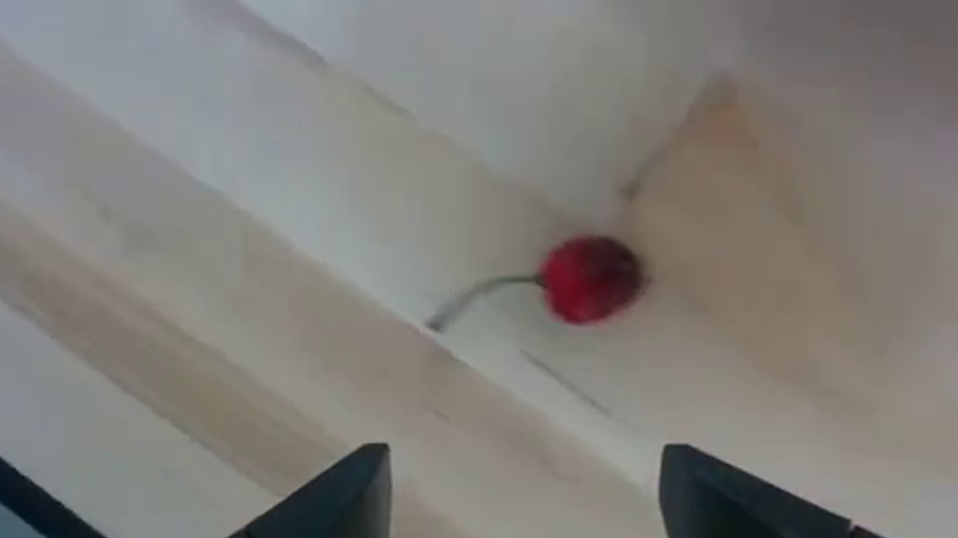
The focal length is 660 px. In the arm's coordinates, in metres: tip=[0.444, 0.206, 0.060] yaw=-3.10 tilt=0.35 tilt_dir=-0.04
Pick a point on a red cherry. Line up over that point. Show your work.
Red cherry: at (591, 281)
Spot straight below the gripper: (608, 364)
Offset right in the image ~ -0.003 m
Offset up in the image ~ 0.023 m
Image right, in the arm's axes = (cos(yaw), sin(yaw)) = (cos(-3.10), sin(-3.10)) = (-0.999, -0.042)
Image up, in the arm's axes = (-sin(yaw), cos(yaw)) = (0.042, -0.999)
Move = offset right * image right + offset up * image up = -0.003 * (-0.999, -0.042) + 0.023 * (0.042, -0.999) = (0.004, -0.023) m
New position = tip + move = (0.444, 0.206) + (0.004, -0.023) = (0.448, 0.183) m
Distance to move = sqrt(0.004**2 + (-0.023)**2) = 0.023 m
Lined up before moving (within 0.02 m)? 0.023 >= 0.02, so no
